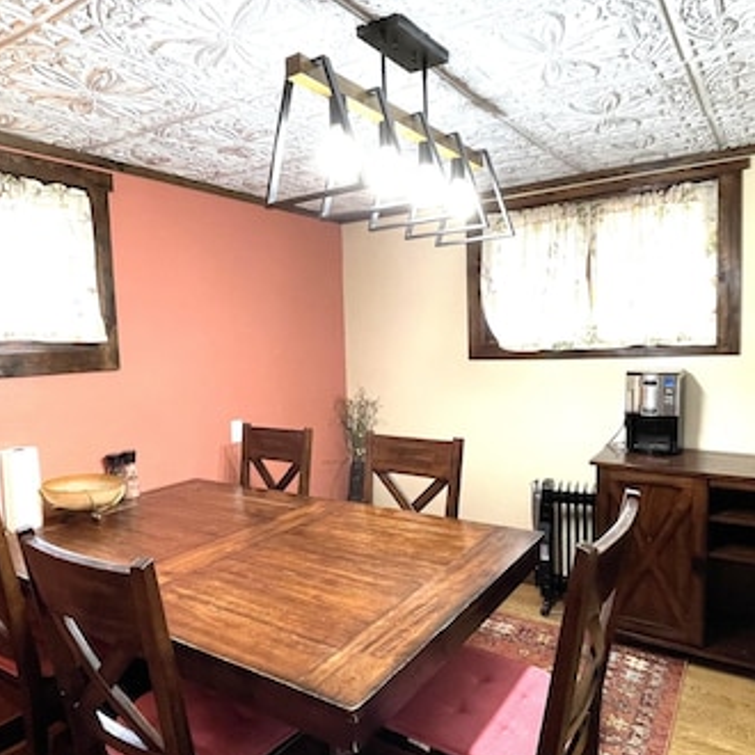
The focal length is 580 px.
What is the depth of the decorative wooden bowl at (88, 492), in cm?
215.4
